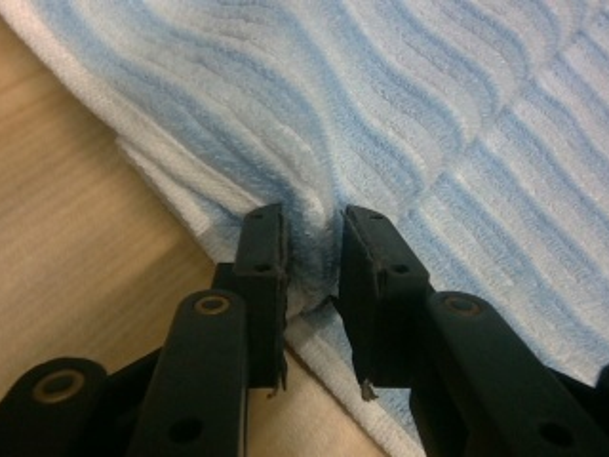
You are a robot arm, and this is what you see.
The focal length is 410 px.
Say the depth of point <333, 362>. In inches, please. 4.2 in
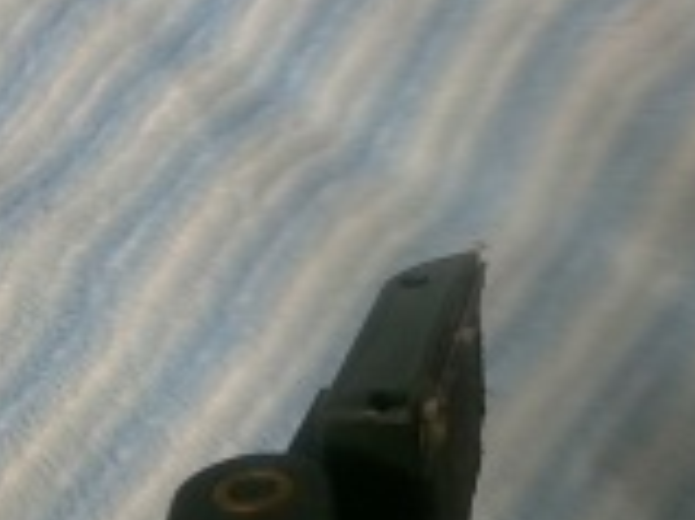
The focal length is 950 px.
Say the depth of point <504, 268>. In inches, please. 5.8 in
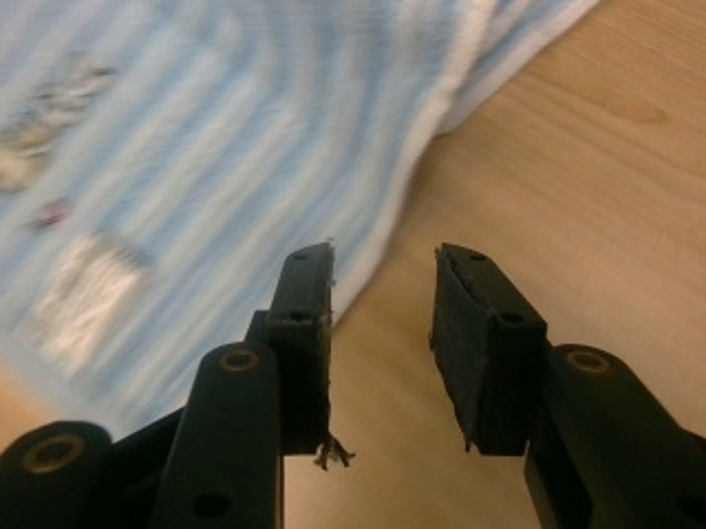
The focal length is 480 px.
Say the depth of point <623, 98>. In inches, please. 6.7 in
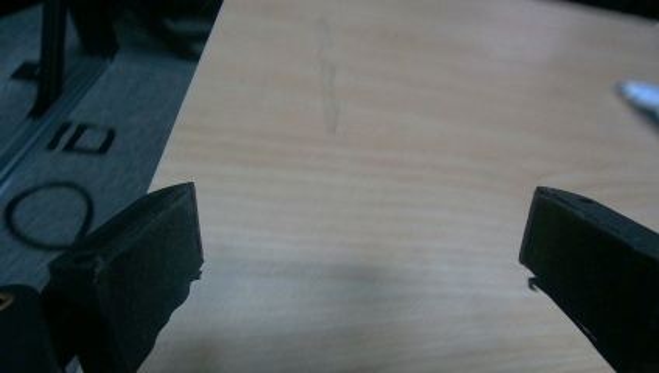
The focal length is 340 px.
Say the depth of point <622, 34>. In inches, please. 16.6 in
